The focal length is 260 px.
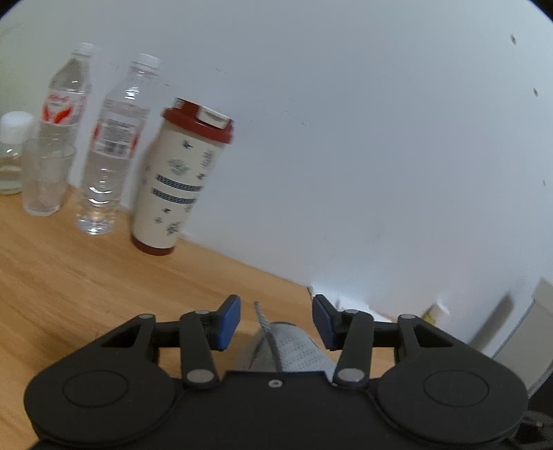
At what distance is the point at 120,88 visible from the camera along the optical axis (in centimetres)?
20.9

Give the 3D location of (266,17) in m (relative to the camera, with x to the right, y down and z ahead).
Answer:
(-0.012, -0.287, 0.252)

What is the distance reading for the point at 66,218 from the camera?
256mm

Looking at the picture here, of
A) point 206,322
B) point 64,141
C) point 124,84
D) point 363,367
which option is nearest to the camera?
point 363,367

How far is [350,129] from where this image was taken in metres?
0.33

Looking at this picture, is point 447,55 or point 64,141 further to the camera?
point 447,55

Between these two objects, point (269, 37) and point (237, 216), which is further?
point (237, 216)

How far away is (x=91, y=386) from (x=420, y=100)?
447 mm

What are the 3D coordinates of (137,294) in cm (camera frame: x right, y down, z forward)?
(-14.3, 6.1, 23.4)

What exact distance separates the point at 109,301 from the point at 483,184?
606 mm

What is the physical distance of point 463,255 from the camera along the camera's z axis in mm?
435

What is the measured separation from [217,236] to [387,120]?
30.3 cm

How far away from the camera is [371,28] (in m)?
0.26

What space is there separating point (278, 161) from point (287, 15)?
0.21 metres

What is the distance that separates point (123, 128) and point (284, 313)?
299 mm

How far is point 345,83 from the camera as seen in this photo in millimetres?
299

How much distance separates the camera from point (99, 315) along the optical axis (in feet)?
0.60

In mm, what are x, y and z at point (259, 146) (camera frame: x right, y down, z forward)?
(-22, -117, 330)

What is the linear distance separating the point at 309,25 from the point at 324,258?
35.2 cm

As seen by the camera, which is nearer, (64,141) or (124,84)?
(124,84)

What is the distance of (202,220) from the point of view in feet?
1.20

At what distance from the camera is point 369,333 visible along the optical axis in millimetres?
82

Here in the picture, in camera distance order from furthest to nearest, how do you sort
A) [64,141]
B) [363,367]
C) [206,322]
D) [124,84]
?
[64,141], [124,84], [206,322], [363,367]
